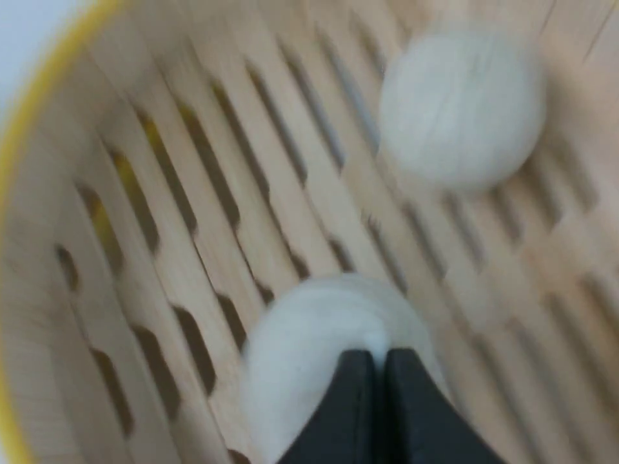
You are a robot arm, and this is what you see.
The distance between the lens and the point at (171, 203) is 20 cm.
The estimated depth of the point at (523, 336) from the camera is 17 cm.
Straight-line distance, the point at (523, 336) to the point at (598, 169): 6 cm.
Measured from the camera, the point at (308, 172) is 19 cm away.
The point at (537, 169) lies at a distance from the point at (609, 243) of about 3 cm.
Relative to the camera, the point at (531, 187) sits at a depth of 18 cm.
